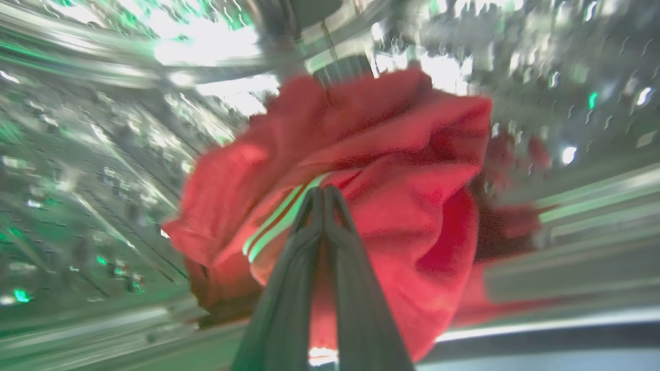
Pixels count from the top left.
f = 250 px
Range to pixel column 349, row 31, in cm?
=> Somewhere near 29.0 centimeters.
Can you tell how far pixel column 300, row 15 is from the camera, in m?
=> Maybe 0.287 meters.
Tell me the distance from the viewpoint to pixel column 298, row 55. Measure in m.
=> The camera is 0.299 meters from pixel column 298, row 55.
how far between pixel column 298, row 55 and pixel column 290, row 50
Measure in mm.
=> Around 12 millimeters, point to point.
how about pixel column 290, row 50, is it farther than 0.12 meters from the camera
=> Yes.
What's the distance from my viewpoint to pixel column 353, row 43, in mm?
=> Close to 287 millimeters.
